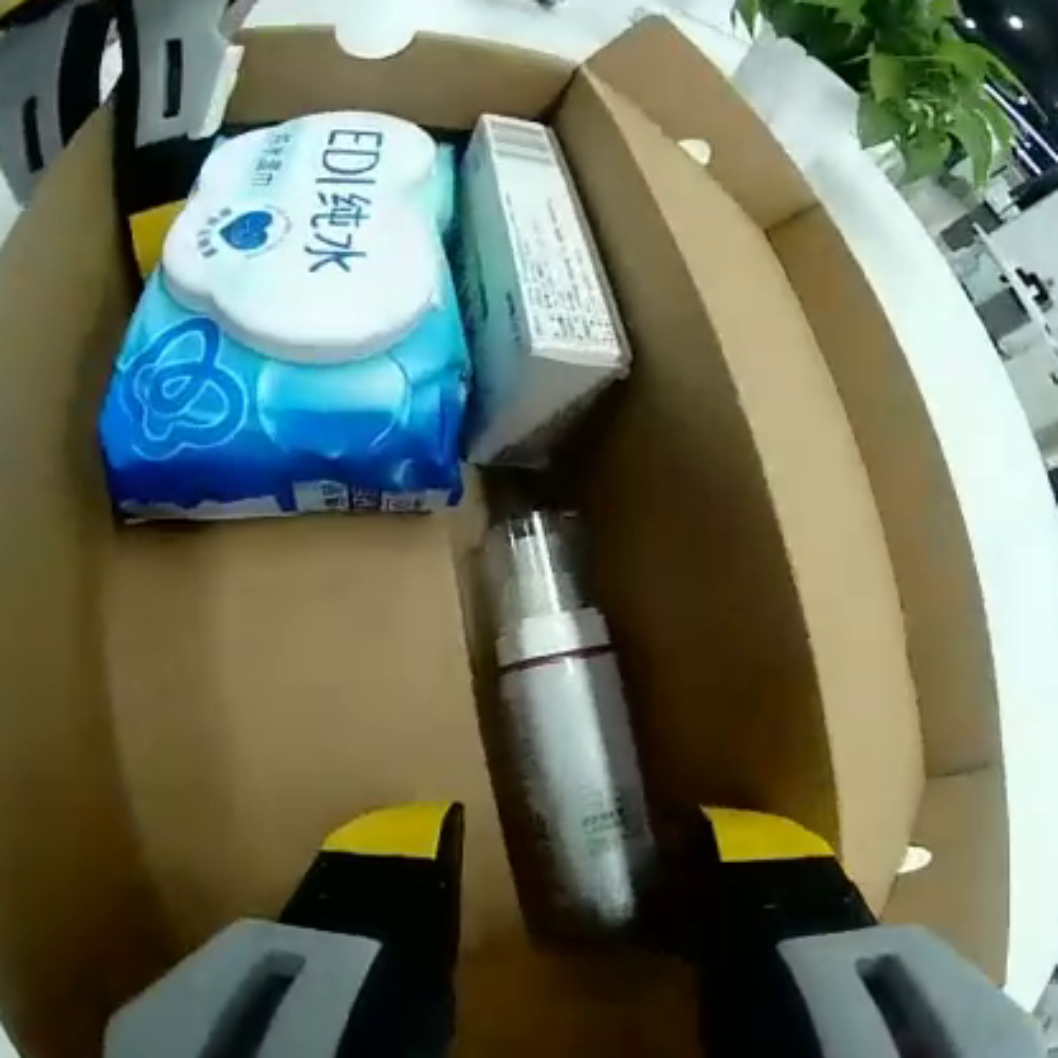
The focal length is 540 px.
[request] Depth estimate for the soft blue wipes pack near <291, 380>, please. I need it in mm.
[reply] 100 mm.
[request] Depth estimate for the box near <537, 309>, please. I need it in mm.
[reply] 117 mm.
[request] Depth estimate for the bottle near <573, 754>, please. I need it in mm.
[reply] 129 mm.
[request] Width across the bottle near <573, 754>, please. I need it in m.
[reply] 0.031 m.
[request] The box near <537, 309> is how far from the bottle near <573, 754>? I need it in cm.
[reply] 10.9 cm.
